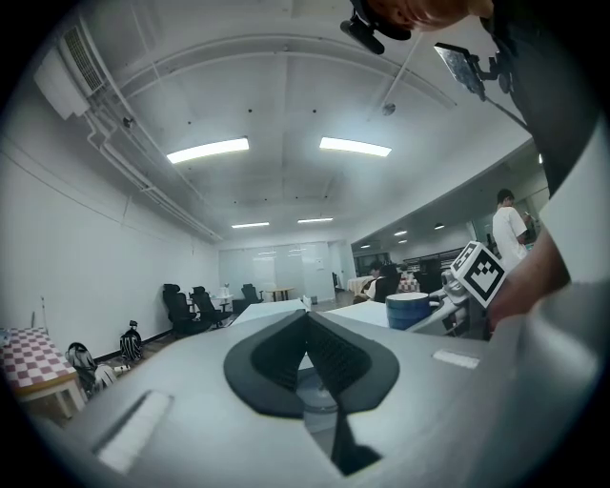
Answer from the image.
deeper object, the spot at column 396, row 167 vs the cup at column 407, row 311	spot at column 396, row 167
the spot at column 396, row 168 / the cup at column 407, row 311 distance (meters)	4.4
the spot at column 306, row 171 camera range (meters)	3.7
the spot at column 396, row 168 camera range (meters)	3.3
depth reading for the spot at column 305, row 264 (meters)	5.9
